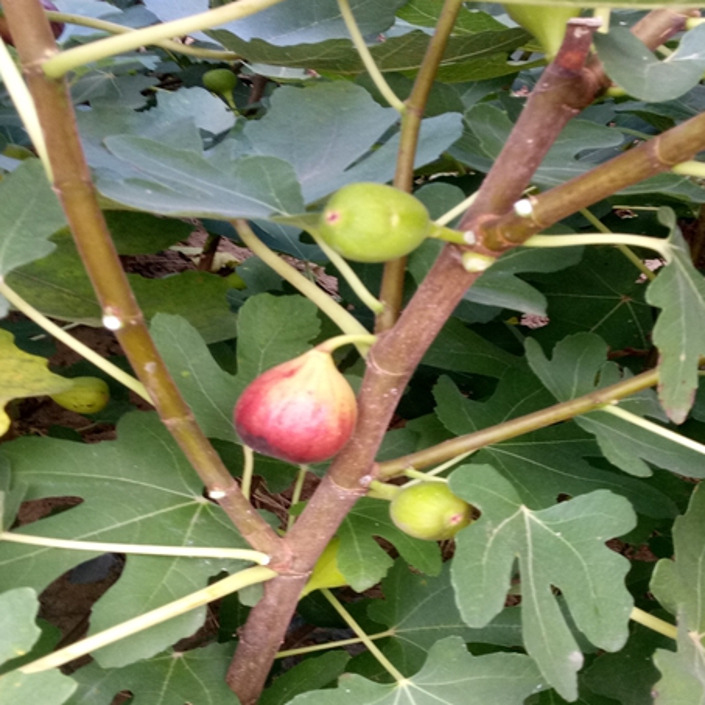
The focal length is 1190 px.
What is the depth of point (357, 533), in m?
0.531
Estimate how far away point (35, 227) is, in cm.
45.8
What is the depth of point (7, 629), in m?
0.441
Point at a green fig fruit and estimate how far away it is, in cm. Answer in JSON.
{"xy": [374, 223], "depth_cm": 37.8}
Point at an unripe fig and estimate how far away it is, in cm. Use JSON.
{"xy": [298, 410], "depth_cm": 43.3}
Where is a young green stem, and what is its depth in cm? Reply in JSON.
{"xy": [410, 153], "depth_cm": 45.6}
